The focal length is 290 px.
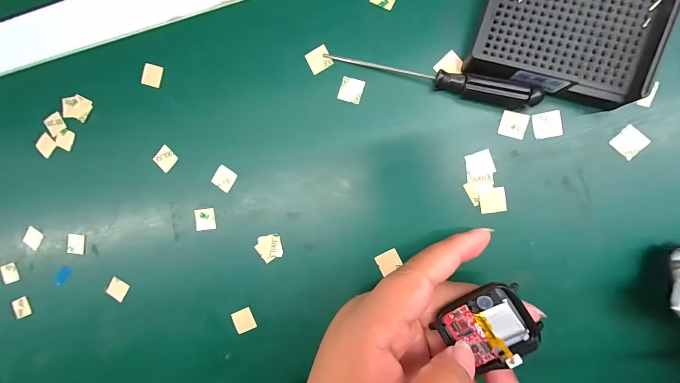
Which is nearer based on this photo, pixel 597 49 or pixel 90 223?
pixel 597 49

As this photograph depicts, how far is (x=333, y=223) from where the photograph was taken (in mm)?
201

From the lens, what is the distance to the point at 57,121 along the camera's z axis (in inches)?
9.05

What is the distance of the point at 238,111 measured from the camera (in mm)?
213

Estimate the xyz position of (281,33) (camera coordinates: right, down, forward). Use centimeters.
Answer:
(-4.1, -10.9, 20.2)

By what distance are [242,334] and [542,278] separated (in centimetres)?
20.4

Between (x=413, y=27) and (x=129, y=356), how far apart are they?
326 mm

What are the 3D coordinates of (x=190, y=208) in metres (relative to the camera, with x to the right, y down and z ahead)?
(-0.110, 0.013, 0.215)

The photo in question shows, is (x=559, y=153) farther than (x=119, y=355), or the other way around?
(x=119, y=355)

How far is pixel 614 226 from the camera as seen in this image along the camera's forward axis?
0.174 meters

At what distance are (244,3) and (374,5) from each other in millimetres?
91

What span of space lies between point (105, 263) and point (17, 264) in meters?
0.081

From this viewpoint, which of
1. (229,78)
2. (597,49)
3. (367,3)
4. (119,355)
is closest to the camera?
(597,49)

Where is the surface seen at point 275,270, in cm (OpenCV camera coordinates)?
(-4.5, 5.6, 20.6)

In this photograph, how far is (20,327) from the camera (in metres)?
0.247

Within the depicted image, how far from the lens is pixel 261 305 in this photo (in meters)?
0.211

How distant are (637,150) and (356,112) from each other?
0.546ft

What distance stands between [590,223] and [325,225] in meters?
0.162

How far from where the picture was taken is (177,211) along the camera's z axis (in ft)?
0.714

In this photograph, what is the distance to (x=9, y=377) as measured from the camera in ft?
0.819

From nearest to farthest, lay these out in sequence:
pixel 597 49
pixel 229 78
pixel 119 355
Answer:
1. pixel 597 49
2. pixel 229 78
3. pixel 119 355

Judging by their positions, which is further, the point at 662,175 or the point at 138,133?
the point at 138,133

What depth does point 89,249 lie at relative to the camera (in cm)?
22.8
